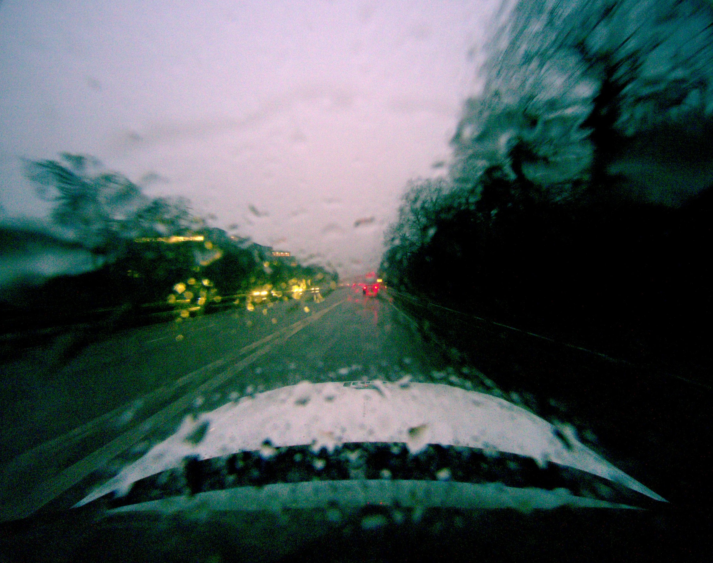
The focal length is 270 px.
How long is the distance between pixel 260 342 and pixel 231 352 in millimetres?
1108

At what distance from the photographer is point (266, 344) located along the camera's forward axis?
6.85 meters

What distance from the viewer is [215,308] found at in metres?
18.1

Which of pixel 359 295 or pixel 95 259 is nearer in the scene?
pixel 359 295

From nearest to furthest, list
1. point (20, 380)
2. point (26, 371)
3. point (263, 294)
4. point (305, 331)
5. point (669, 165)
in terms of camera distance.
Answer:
point (669, 165) → point (20, 380) → point (26, 371) → point (305, 331) → point (263, 294)

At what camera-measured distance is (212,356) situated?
571 cm

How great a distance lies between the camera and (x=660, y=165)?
3.32 m

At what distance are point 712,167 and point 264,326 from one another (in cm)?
1063

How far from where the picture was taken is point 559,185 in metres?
3.63

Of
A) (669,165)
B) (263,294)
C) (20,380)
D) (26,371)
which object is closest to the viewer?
(669,165)

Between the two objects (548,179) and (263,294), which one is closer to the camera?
(548,179)

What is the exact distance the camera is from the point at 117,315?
11.6 meters

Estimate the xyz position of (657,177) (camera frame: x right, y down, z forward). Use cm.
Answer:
(368, -125, 332)

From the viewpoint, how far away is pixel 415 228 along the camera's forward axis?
4441 centimetres

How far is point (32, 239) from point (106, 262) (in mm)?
9778

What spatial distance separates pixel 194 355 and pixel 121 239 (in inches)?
1371

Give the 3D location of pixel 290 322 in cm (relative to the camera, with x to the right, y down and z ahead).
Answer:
(-258, 152, 967)

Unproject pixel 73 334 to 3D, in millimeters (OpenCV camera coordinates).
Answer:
(-10452, 1965, 9692)

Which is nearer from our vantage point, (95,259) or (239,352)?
(239,352)

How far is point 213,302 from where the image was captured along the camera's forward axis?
1839 centimetres

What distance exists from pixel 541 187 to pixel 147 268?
54853 millimetres

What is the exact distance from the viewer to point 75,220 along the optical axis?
29274 mm

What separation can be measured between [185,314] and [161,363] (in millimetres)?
11677
